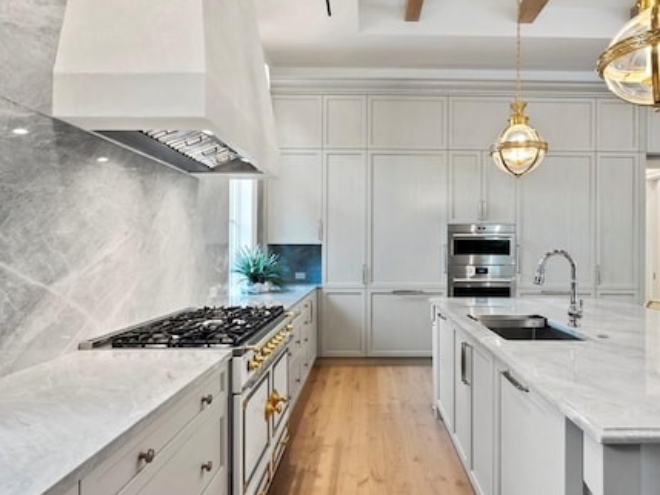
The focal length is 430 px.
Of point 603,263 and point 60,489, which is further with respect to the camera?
point 603,263

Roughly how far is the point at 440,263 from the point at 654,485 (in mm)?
3388

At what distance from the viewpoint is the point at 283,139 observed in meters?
4.48

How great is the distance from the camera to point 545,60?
4.34m

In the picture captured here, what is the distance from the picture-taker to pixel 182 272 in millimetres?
2699

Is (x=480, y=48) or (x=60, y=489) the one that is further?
(x=480, y=48)

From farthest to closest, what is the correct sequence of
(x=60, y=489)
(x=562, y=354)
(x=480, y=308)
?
(x=480, y=308), (x=562, y=354), (x=60, y=489)

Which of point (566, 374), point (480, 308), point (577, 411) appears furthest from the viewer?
point (480, 308)

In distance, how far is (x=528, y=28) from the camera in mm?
3801

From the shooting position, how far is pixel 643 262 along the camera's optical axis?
419 cm

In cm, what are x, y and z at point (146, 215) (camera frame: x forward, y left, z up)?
(227, 90, 16)

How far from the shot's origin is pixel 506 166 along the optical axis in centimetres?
286

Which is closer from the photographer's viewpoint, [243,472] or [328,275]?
[243,472]

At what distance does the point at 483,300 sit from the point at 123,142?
243cm

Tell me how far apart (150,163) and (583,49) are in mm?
4103

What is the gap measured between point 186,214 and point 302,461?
5.32ft

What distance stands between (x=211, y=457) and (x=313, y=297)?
2637 millimetres

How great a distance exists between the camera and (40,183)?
1591 mm

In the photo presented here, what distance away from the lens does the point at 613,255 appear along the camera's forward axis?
4.25 m

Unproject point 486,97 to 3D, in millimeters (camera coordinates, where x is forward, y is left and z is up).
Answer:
(4320, -1635, 1554)

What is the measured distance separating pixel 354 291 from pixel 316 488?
2299 mm

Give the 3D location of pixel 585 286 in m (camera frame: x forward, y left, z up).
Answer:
(4.29, -2.66, -0.40)

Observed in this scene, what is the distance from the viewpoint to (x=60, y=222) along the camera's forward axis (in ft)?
5.51
